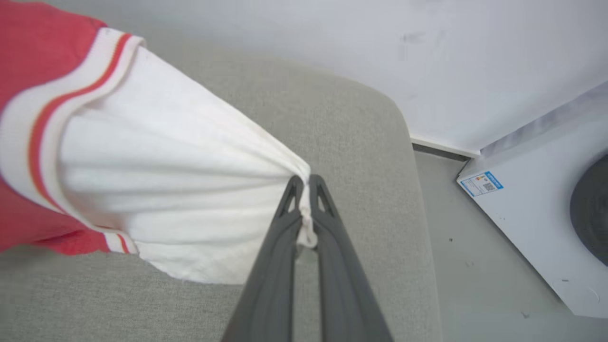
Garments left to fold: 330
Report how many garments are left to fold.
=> There are 330 garments left to fold.
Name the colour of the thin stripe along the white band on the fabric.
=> Red
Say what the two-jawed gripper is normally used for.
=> Grasping and holding objects
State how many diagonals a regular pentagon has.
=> A regular pentagon has five diagonals.
How far apart, point to point, are the spot at column 532, row 199 and the grey floor at column 474, row 266? Use a full sentence.
=> Between the spot at column 532, row 199 and the grey floor at column 474, row 266, the distance is 268 mm.
what depth is the grey floor at column 474, row 266 at
Use a full sentence.
=> The distance between the lens and the grey floor at column 474, row 266 is 722 mm.
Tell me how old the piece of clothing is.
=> Can't tell from the photo
Give me the depth of the spot at column 532, row 199. Use a full sentence.
=> Along the camera's viewing axis, the spot at column 532, row 199 is 668 mm out.
